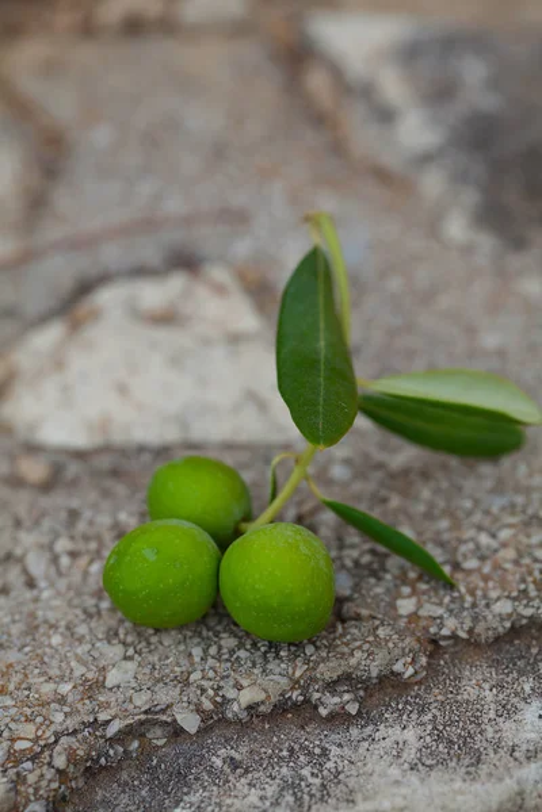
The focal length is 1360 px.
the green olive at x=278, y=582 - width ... 1.8 cm
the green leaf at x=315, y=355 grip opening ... 1.2 cm
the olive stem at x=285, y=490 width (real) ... 0.2 cm
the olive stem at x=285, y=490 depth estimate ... 23.7 cm
